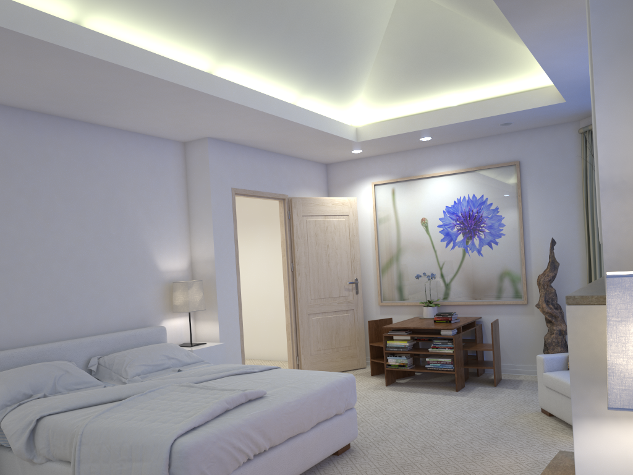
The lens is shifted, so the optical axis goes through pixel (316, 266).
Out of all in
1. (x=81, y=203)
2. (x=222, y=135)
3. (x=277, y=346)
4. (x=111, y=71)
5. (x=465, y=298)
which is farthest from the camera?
(x=277, y=346)

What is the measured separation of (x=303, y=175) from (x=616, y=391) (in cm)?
536

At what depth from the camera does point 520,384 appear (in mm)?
5255

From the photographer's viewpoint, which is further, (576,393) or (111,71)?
(111,71)

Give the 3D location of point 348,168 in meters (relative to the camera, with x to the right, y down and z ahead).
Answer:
(0.39, -1.20, 6.68)

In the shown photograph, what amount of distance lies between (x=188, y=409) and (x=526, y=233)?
4.05 metres

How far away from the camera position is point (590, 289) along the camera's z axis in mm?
1795

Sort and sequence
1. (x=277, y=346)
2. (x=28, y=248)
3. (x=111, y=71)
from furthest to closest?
(x=277, y=346), (x=28, y=248), (x=111, y=71)

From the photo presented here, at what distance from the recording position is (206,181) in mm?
5096

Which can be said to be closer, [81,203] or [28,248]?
[28,248]

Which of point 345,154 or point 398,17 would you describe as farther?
point 345,154

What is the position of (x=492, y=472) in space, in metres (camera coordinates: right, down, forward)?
(1.03, 1.19, 3.19)

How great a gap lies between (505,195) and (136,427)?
174 inches

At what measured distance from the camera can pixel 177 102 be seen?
3.98m

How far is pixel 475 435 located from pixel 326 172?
3.92m

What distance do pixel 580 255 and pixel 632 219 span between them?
13.5 feet

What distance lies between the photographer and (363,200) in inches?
259

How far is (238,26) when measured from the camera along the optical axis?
3774mm

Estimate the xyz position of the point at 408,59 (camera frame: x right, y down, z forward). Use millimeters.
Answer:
(819, -1854, 4885)

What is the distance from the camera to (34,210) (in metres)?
3.96

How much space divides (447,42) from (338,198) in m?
2.23

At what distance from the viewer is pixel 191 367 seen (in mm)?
4387

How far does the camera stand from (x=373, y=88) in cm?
529
